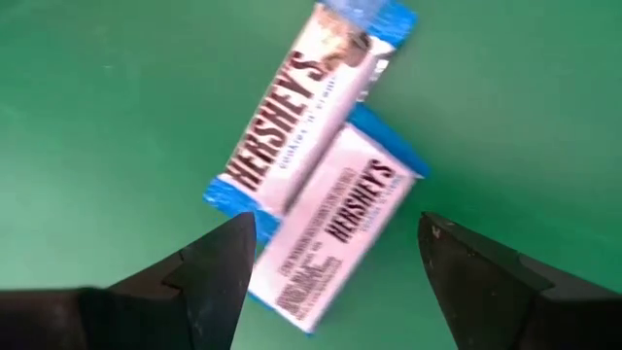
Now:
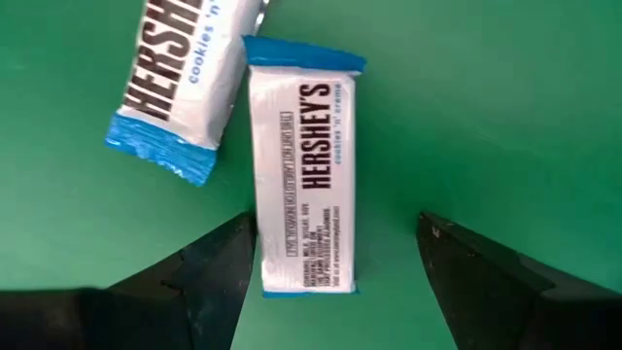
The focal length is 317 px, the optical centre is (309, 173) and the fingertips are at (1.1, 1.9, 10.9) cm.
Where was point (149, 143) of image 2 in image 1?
[234, 204]
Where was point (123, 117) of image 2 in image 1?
[221, 181]
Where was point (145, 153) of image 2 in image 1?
[229, 210]
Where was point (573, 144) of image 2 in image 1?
out of view
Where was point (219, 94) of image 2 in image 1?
[299, 179]
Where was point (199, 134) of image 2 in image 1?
[276, 206]
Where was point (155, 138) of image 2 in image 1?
[240, 201]
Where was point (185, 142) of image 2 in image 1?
[263, 210]
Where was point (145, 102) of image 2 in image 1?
[241, 175]
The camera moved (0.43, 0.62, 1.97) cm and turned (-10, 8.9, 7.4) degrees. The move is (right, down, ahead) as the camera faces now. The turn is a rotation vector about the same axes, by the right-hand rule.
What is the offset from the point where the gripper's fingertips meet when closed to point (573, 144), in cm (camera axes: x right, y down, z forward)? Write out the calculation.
Match in image 1: out of view, so can't triangulate
Depth ≈ 9.8 cm
Right of the camera = (x - centre x) × depth / focal length = (573 - 309) × 9.8 / 317 = 8.2 cm
Down from the camera = (y - centre y) × depth / focal length = (144 - 173) × 9.8 / 317 = -0.9 cm
From the fingertips = (right, down, depth) - fingertips = (8.2, -0.9, 9.8) - (1.1, 1.9, 10.9) = (7.1, -2.8, -1.1) cm
Between the fingers? no
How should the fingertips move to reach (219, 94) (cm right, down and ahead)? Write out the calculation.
Match in image 1: (299, 179)
Lens distortion: small
Corrected for the turn = (299, 179) rotated by (10, -8.9, -7.4) degrees = (246, 127)
Disparity in y = 127 - 94 = 33 px
Pixels from centre = 127 - 173 = -46 px
Depth = (focal length × move down - pixels from centre × move ahead) / disparity = (317 × 0.62 - (-46) × 1.97) / 33 = (196.54 - (-90.62)) / 33 = 287.16 / 33 = 8.7 cm
Right of the camera = (x - centre x) × depth / focal length = (219 - 309) × 8.7 / 317 = -2.5 cm
Down from the camera = (y - centre y) × depth / focal length = (94 - 173) × 8.7 / 317 = -2.2 cm
From the fingertips = (right, down, depth) - fingertips = (-2.5, -2.2, 8.7) - (1.1, 1.9, 10.9) = (-3.6, -4.1, -2.2) cm
Between the fingers? no
